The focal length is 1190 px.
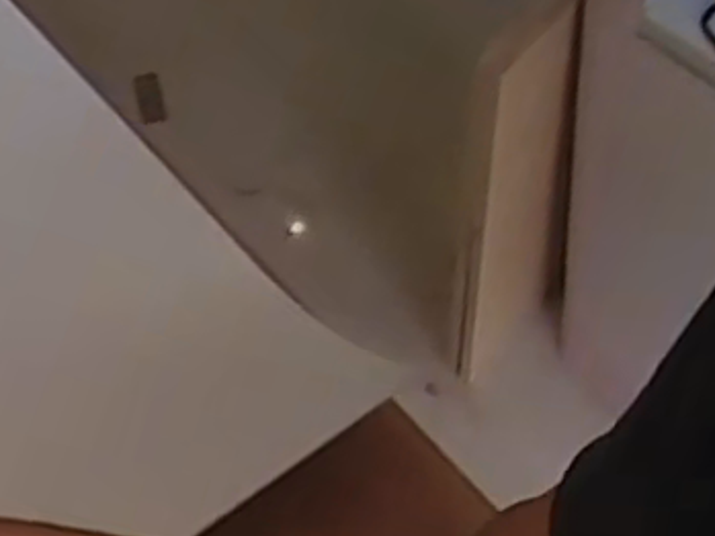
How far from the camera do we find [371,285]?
2201mm

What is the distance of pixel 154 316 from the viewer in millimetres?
1056

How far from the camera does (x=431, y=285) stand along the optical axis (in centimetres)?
224.9

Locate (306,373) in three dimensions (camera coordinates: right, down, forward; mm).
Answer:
(-49, 101, 1132)

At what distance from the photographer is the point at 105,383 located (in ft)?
3.599

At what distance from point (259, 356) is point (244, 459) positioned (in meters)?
0.120

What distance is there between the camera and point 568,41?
133.1cm

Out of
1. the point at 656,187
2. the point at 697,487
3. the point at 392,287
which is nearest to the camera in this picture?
the point at 697,487

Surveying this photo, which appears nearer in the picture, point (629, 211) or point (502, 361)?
point (629, 211)

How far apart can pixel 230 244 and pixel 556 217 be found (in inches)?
28.09

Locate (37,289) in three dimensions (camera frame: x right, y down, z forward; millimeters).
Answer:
(-275, 19, 1040)

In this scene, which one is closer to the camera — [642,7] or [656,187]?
[642,7]

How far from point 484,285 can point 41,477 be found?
2.494ft

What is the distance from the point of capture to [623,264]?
1.688m

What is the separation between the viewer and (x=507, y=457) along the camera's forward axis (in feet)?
5.355

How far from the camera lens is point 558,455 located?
1630 millimetres

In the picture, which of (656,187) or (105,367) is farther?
(656,187)

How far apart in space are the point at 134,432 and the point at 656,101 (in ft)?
2.325

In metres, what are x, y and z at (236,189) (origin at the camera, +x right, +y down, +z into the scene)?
(-0.210, -0.137, 2.090)

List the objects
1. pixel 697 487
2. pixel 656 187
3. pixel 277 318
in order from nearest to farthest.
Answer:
pixel 697 487, pixel 277 318, pixel 656 187

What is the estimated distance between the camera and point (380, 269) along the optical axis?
2206 mm

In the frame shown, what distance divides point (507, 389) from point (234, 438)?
0.811 meters

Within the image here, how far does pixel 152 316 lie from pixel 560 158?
2.198 feet
